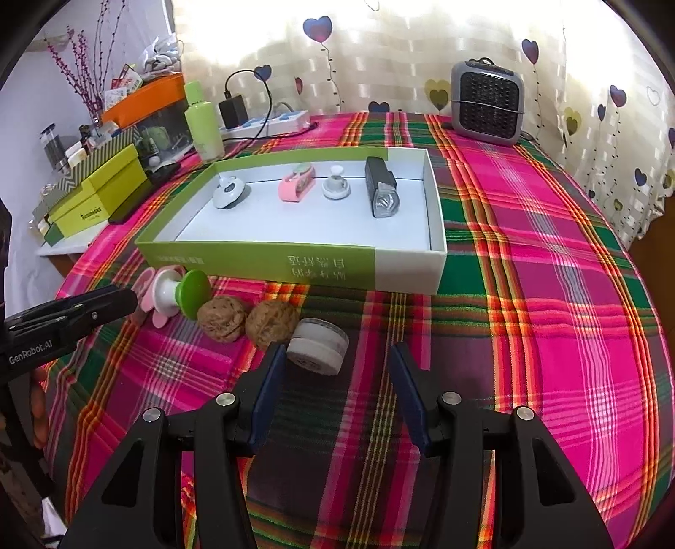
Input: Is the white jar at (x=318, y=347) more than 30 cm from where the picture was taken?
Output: no
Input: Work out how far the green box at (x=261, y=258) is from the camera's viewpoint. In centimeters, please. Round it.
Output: 15 cm
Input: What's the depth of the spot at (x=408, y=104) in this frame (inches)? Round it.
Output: 18 in
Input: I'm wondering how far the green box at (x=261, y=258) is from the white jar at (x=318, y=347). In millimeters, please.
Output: 70 mm
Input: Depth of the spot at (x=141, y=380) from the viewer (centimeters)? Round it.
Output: 13 cm
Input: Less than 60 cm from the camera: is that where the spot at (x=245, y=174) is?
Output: yes
